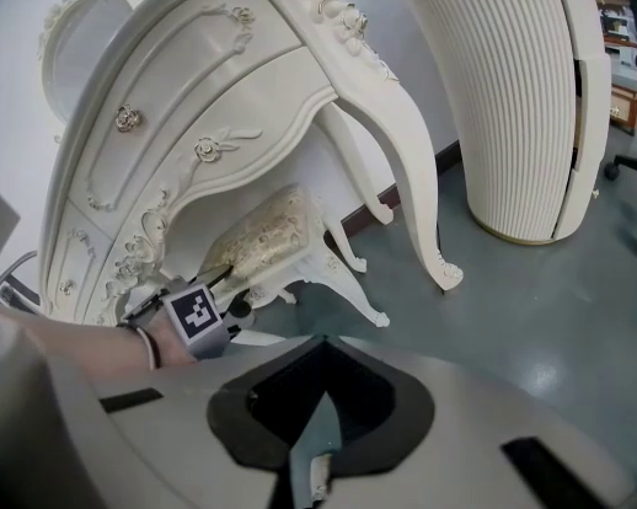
pixel 300,323 depth (from camera): 73.8 cm
pixel 287,311 depth (from camera): 81.2 cm
pixel 359,122 depth (from camera): 23.6 cm
pixel 182,169 depth (from camera): 18.3 cm
pixel 357,175 depth (from camera): 59.4 cm
